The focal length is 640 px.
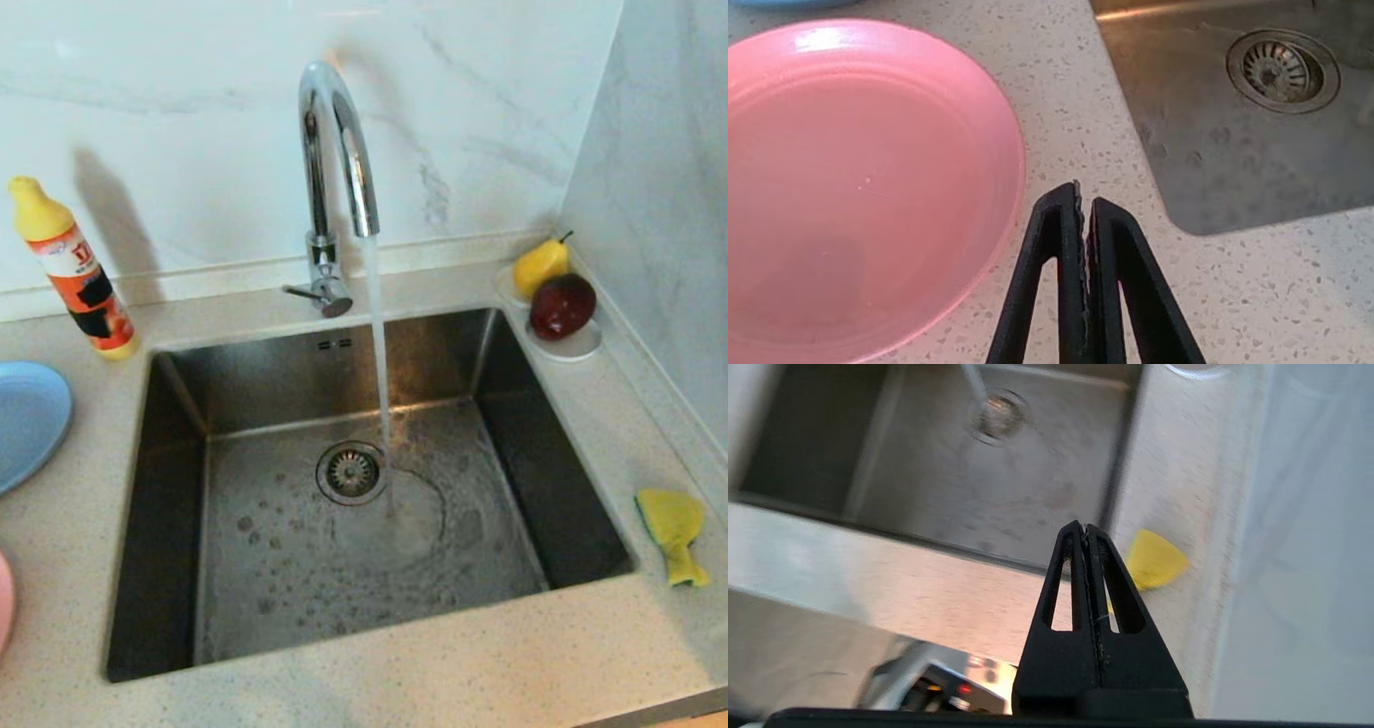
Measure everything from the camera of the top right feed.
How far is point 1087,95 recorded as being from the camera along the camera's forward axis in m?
0.364

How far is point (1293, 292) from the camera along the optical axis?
30.0 cm

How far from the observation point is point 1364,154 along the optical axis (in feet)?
2.097

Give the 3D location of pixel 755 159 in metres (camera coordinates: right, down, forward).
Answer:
(-0.151, -0.011, 0.322)

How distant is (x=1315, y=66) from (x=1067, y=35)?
1.382ft

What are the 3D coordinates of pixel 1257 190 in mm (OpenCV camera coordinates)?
(192, 9, 607)

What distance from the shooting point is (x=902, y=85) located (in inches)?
13.66

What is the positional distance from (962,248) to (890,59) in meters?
0.120

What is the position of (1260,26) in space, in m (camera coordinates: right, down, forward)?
(0.234, -0.172, 0.746)

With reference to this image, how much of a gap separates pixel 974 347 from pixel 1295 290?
0.499 feet

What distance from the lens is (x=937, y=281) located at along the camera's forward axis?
0.283m

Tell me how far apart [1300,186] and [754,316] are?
0.500 meters

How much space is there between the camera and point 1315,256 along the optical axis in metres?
0.312

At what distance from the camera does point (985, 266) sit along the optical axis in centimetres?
26.8

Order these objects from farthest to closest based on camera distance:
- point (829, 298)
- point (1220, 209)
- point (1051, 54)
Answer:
1. point (1220, 209)
2. point (1051, 54)
3. point (829, 298)

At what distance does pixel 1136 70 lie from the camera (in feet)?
2.303

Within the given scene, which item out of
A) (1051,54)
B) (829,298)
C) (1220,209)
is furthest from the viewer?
(1220,209)

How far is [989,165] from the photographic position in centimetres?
31.3

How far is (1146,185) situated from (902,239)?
12.5 centimetres

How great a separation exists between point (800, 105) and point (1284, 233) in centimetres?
25.8

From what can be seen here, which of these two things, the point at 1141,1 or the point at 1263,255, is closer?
the point at 1263,255

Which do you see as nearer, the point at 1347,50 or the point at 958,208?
the point at 958,208

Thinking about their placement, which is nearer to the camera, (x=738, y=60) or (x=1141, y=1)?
(x=738, y=60)
